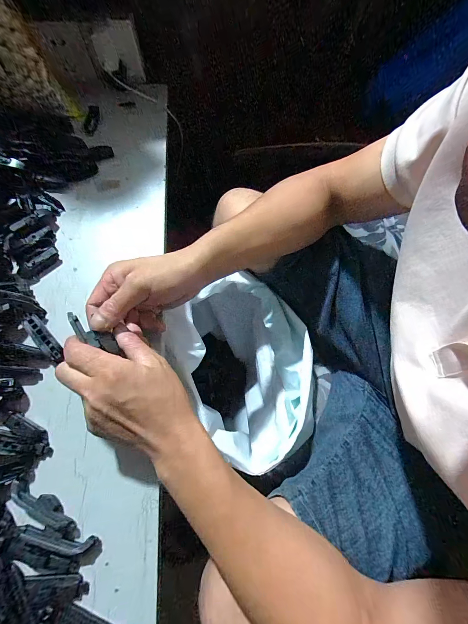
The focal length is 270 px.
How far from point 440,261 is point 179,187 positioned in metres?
0.469

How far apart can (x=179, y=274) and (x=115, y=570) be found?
0.296 meters

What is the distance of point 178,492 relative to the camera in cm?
23.5

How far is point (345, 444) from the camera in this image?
0.392 m

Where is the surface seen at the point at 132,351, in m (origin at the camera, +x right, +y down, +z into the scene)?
(-0.101, 0.040, 0.269)

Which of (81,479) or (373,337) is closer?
(81,479)

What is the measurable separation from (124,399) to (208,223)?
1.624 ft

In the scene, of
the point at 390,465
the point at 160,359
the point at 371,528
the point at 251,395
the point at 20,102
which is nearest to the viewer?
the point at 160,359

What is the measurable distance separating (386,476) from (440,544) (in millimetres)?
74

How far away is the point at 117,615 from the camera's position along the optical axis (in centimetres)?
24.8

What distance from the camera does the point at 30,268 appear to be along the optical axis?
35.4 centimetres

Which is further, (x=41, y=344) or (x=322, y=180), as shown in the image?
(x=322, y=180)

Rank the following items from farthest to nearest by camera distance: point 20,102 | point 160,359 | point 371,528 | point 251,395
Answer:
point 251,395, point 20,102, point 371,528, point 160,359

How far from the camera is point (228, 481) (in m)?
0.238

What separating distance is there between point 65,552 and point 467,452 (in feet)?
1.168

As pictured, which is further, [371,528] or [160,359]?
[371,528]

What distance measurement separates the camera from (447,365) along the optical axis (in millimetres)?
244

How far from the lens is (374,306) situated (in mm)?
427

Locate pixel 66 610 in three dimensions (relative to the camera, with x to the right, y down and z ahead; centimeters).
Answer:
(-15.1, 26.9, 24.3)

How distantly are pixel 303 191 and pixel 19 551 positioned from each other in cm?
49.7

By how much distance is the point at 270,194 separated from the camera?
0.365 meters

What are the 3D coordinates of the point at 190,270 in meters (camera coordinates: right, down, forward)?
(-0.048, -0.046, 0.298)

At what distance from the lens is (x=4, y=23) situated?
35.7 centimetres
